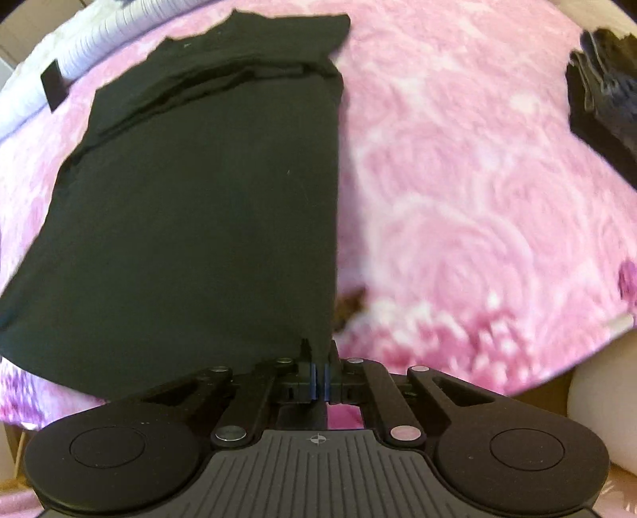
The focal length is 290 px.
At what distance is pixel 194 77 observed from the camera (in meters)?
0.333

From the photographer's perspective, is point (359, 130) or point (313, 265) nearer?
point (313, 265)

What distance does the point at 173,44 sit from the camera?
1.307 ft

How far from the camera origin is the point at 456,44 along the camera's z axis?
347 millimetres

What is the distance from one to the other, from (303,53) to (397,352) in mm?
379

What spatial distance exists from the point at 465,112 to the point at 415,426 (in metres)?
0.401

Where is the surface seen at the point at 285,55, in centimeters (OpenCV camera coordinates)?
(-3.2, -29.0, 30.9)

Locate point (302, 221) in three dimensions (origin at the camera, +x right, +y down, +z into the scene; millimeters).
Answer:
(-7, -45, 246)

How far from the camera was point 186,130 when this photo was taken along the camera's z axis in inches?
12.25

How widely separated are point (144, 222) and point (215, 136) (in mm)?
125

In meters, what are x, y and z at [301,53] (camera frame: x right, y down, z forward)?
(-0.011, -0.292, 0.309)

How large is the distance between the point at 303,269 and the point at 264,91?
0.229m

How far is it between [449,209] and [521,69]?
0.372m

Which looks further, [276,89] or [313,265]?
[276,89]

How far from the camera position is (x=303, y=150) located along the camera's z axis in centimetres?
26.2

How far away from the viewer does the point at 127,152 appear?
1.074 ft

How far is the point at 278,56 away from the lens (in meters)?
0.309

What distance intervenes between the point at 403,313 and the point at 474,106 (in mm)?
306

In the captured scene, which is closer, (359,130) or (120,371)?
(120,371)

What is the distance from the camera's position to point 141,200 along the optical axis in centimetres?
29.8

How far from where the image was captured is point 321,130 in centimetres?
26.5
